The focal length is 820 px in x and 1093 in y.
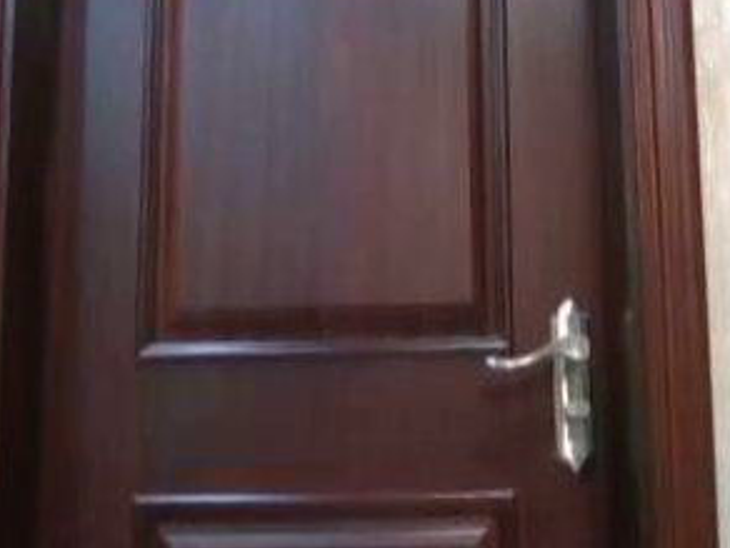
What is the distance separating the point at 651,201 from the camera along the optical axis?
0.859m

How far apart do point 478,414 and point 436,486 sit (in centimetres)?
8.1

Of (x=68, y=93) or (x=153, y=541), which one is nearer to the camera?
(x=153, y=541)

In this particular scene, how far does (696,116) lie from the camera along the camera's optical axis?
2.844 ft

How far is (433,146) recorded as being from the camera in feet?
3.273

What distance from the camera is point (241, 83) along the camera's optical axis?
1027 mm

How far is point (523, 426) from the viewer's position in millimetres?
929

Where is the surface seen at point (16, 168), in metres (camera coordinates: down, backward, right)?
(-0.087, -0.933, -0.391)

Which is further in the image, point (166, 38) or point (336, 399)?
point (166, 38)

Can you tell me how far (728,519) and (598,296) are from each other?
0.241 metres

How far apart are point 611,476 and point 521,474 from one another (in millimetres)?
101

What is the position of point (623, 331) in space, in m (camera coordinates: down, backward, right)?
(0.049, -0.891, 0.289)

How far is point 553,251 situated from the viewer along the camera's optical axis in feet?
3.159

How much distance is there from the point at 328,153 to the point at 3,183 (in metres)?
0.368

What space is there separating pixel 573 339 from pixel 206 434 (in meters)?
0.437

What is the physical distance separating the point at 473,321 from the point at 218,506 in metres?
0.341

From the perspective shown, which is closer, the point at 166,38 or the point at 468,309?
the point at 468,309

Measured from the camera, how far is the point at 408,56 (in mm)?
1020

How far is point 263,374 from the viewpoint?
959 mm

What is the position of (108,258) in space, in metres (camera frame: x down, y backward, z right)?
(-0.012, -0.993, -0.309)

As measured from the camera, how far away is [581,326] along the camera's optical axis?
93.5cm
